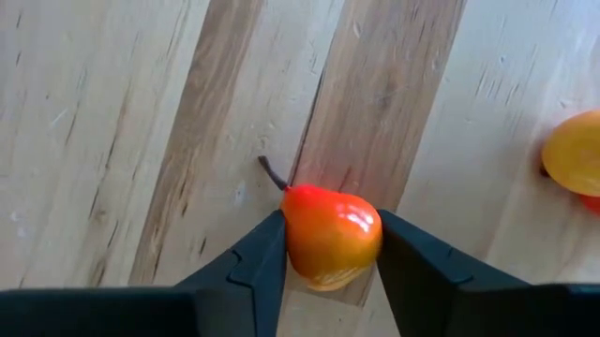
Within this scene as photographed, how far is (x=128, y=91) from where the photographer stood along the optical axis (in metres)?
0.102

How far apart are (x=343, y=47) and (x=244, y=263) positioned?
3.23 inches

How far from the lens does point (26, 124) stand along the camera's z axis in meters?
0.099

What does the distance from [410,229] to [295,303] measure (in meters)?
0.056

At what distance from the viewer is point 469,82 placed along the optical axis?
116 millimetres

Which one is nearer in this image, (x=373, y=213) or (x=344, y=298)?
(x=373, y=213)

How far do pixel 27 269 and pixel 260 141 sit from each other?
0.297ft

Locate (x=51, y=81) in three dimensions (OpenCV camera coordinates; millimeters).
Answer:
(-84, -29, 99)

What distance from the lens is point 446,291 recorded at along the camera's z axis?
61mm

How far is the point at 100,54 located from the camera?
100 millimetres

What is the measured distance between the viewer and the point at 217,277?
0.060 metres

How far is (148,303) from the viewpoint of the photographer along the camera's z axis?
3.4 centimetres

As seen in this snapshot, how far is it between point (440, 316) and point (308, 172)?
63mm

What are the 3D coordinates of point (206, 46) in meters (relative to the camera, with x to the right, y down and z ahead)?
(-0.034, -0.042, 0.104)

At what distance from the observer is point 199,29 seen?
0.338 ft
